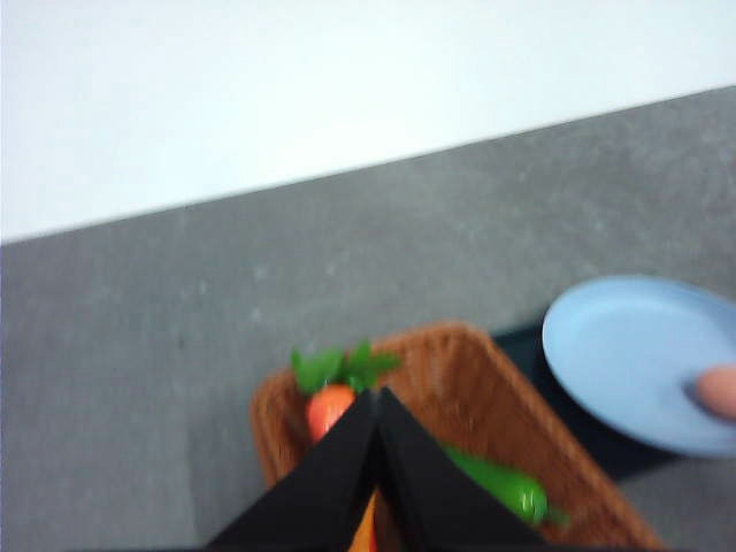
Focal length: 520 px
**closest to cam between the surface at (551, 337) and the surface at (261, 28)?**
The surface at (551, 337)

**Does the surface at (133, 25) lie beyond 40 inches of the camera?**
No

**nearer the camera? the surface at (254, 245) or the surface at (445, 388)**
The surface at (445, 388)

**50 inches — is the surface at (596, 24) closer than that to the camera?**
Yes

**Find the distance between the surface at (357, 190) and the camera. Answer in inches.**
30.1 inches

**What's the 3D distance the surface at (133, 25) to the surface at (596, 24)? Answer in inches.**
26.4 inches

